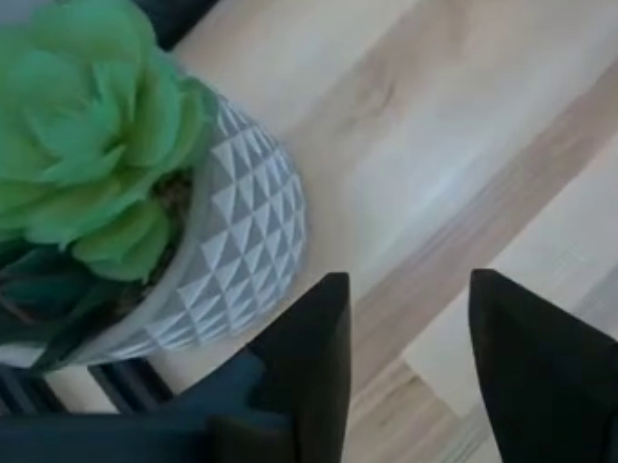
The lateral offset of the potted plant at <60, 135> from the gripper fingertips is 4.1 in to the left.
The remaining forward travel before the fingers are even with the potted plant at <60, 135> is 3.3 in.
